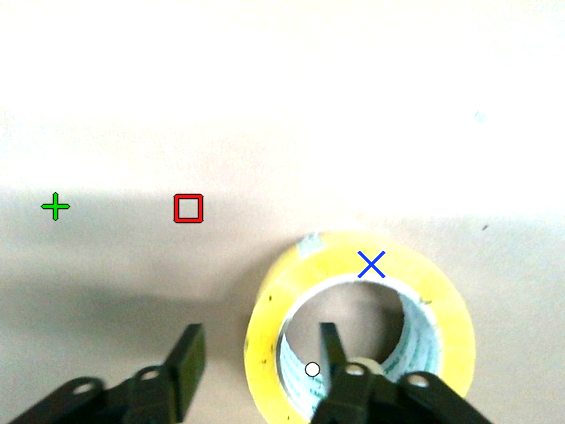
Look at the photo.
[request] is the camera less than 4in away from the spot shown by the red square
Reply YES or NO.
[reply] NO.
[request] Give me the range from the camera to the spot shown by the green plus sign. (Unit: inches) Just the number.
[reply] 8.2
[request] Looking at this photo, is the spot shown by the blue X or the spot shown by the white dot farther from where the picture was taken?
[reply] spot shown by the white dot
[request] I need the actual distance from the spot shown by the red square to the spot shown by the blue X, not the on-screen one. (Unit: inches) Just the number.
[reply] 4.4
